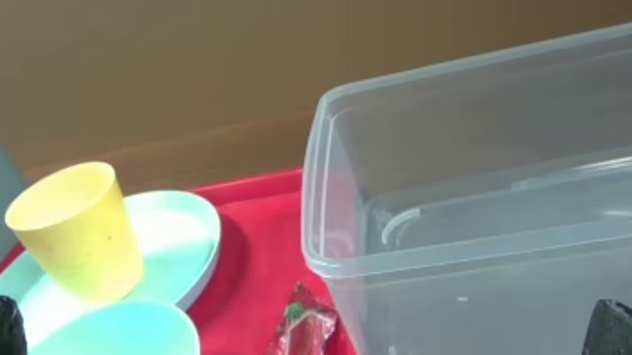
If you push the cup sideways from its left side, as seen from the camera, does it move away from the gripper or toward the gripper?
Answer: Toward the gripper.
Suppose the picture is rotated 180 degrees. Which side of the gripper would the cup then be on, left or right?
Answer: Right.
